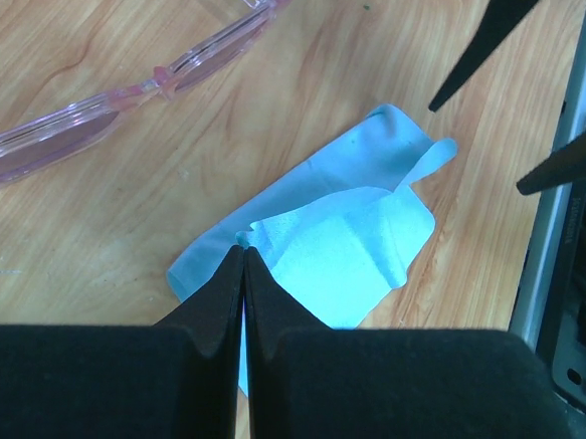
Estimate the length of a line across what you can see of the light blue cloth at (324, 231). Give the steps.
True size: about 7.4 cm
Opposite edges: (284, 176), (377, 303)
Size in the image = sqrt((377 - 284)^2 + (303 - 176)^2) = 157 px
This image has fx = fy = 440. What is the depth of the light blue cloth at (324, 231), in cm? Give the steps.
Depth = focal length * true size / size in the image = 440 * 7.4 / 157 = 20.7 cm
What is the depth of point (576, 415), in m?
0.232
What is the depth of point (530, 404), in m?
0.030
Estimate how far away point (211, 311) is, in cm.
8.9
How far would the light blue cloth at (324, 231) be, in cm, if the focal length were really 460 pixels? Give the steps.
Depth = focal length * true size / size in the image = 460 * 7.4 / 157 = 21.7 cm
